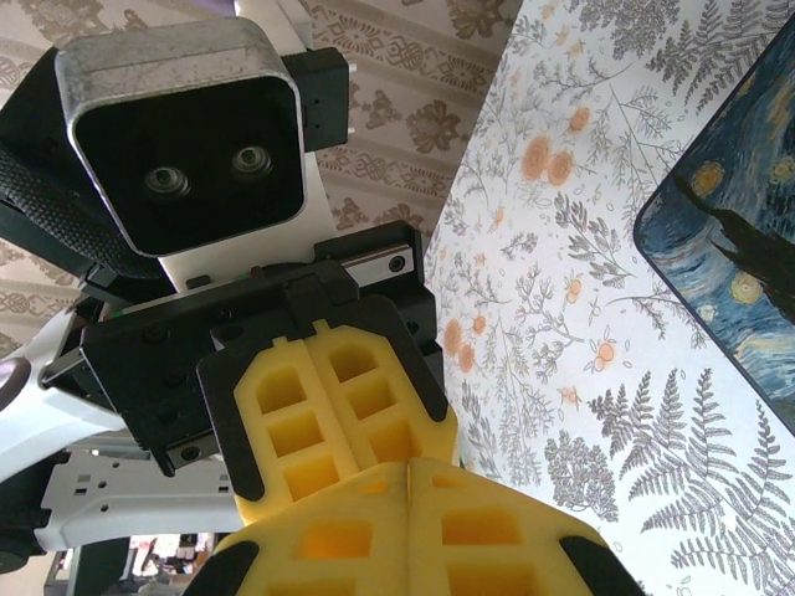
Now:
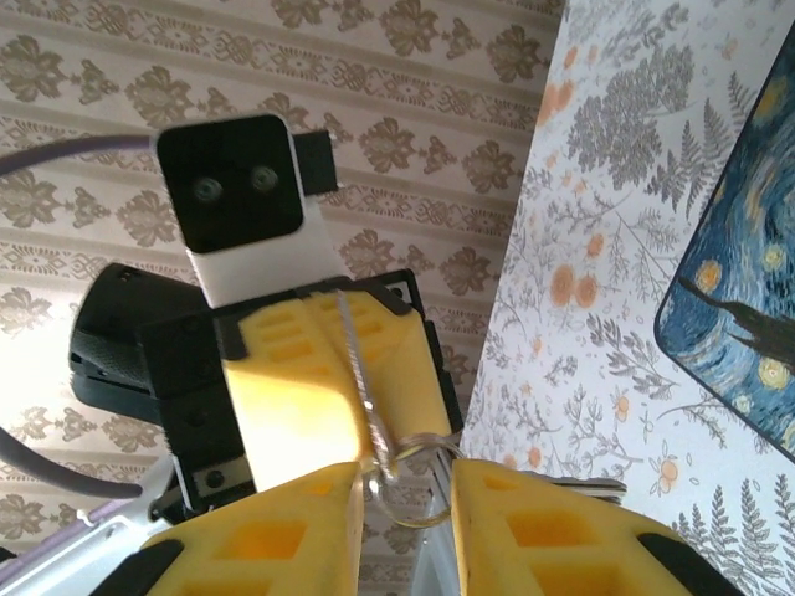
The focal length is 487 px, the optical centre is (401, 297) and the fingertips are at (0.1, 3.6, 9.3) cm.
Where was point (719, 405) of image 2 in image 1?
[669, 301]
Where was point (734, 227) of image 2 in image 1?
[750, 130]
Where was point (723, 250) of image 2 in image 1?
[731, 153]
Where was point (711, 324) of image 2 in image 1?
[696, 230]
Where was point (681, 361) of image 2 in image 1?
[653, 261]
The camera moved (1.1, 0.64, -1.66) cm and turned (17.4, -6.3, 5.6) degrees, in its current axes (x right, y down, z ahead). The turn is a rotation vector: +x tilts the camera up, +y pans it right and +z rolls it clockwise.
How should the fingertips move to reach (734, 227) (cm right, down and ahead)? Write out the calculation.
Match in image 1: (750, 130)
Lens distortion: small
Corrected for the turn = (750, 130) rotated by (-17.4, 6.3, -5.6) degrees = (798, 241)
Parallax in x = 798 - 734 = 64 px
Pixels from centre = 798 - 401 = 397 px
Depth = (focal length · move right - pixels from centre · move ahead) / parallax = (487 · 1.1 - 397 · (-1.66)) / 64 = (535.7 - (-659.02)) / 64 = 1194.72 / 64 = 18.7 cm
Right of the camera ≈ 13.0 cm
Down from the camera ≈ -2.7 cm
Offset = (right, down, depth) - fingertips = (13.0, -2.7, 18.7) - (0.1, 3.6, 9.3) = (12.9, -6.3, 9.4) cm
Between the fingers? no
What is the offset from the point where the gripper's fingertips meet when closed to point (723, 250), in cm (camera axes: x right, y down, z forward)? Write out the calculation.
Match in image 1: (731, 153)
Lens distortion: small
Corrected for the turn = (731, 153) rotated by (-17.4, 6.3, -5.6) degrees = (785, 265)
Parallax in x = 785 - 723 = 62 px
Pixels from centre = 785 - 401 = 384 px
Depth = (focal length · move right - pixels from centre · move ahead) / parallax = (487 · 1.1 - 384 · (-1.66)) / 62 = (535.7 - (-637.44)) / 62 = 1173.14 / 62 = 18.9 cm
Right of the camera ≈ 12.7 cm
Down from the camera ≈ -1.9 cm
Offset = (right, down, depth) - fingertips = (12.7, -1.9, 18.9) - (0.1, 3.6, 9.3) = (12.6, -5.5, 9.6) cm
Between the fingers? no
